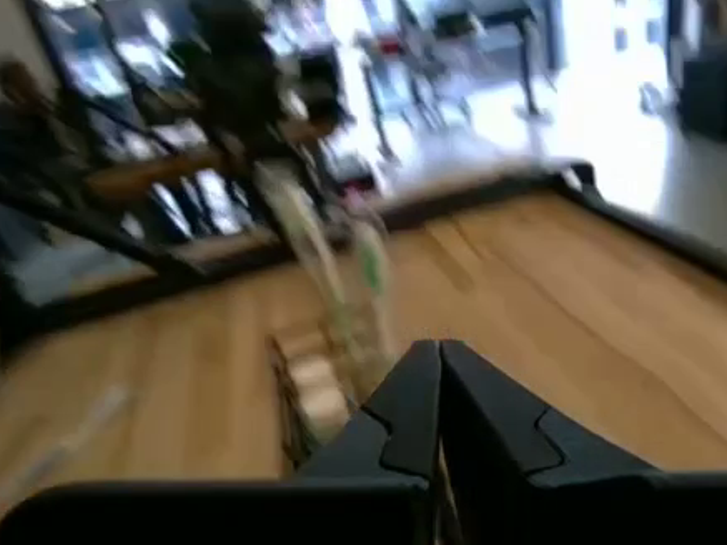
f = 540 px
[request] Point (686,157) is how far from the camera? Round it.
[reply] approx. 281 centimeters
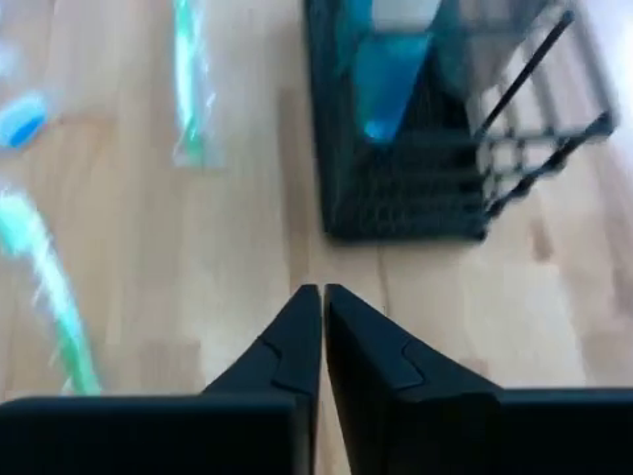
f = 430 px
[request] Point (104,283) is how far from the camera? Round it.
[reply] approx. 20 centimeters
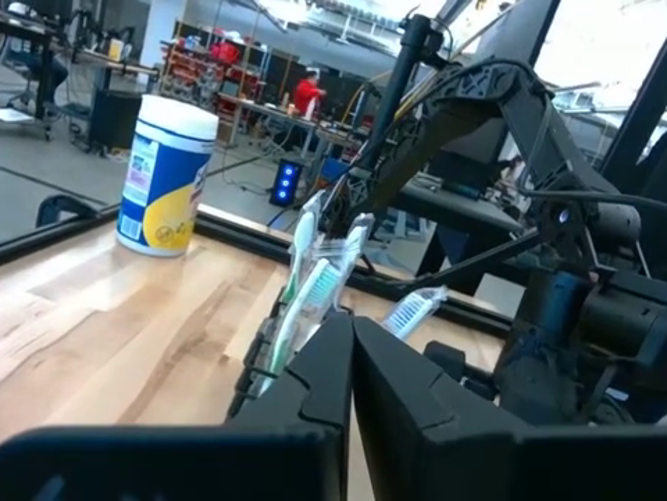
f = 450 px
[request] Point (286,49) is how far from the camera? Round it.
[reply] approx. 479 centimeters
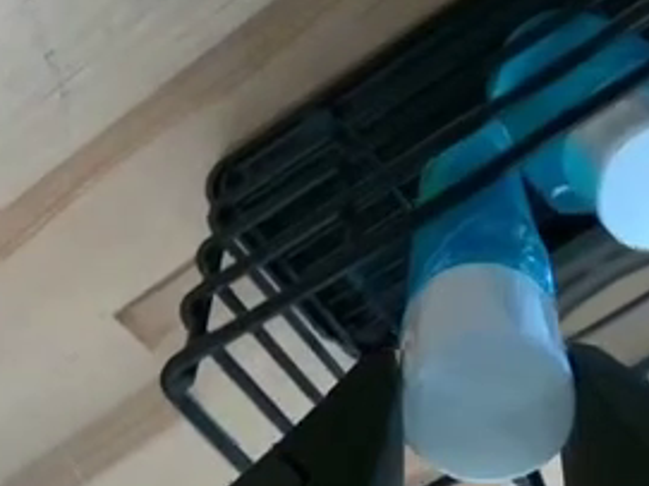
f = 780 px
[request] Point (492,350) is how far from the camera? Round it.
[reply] approx. 9 centimeters
